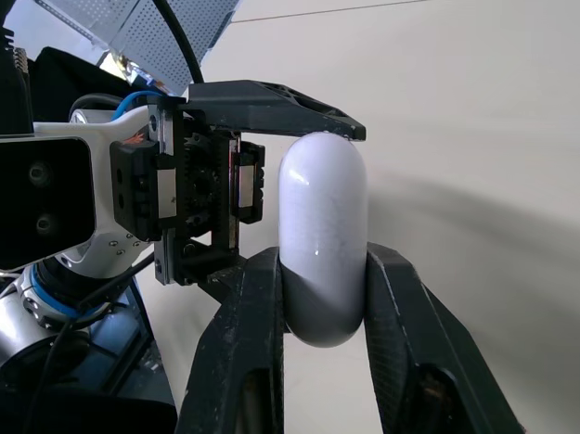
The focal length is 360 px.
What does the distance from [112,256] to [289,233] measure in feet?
0.721

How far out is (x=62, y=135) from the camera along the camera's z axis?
13.1cm

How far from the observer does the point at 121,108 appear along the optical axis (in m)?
0.184

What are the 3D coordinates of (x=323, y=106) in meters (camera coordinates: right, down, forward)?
(0.009, -0.031, 0.102)

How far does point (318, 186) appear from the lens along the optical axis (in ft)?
0.258

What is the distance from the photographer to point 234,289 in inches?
2.85

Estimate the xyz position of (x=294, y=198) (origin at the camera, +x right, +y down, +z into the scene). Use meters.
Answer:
(0.001, -0.004, 0.080)

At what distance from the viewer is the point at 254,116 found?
11.7 centimetres

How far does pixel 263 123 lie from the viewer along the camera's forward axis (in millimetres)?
116

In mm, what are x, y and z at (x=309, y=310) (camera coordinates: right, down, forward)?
(4, 20, 79)

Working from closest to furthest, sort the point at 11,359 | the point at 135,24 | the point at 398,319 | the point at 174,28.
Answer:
the point at 398,319 < the point at 174,28 < the point at 11,359 < the point at 135,24

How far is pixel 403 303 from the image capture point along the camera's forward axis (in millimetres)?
67

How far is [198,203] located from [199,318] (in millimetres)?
205

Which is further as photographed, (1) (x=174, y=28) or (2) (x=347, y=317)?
(1) (x=174, y=28)

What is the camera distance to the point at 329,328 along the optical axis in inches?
3.12

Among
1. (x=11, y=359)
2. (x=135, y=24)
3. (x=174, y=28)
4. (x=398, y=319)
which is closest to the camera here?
(x=398, y=319)

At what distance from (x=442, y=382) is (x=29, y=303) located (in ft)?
1.007

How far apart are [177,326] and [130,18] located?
3.112 feet

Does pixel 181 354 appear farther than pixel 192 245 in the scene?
Yes

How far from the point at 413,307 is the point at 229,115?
9.0cm

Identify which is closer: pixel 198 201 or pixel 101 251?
pixel 198 201

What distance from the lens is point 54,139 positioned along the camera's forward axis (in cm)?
12.6

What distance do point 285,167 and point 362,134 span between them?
2.7cm
